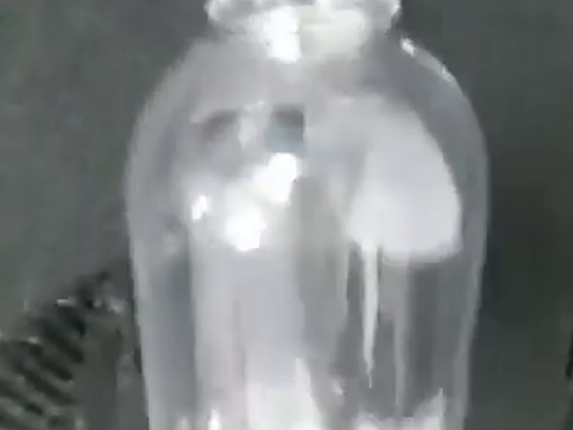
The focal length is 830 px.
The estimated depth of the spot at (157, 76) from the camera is 4.6 in.
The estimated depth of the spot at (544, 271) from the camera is 5.4 in.
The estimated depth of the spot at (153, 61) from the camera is 4.5 in.
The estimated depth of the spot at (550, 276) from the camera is 5.4 in.
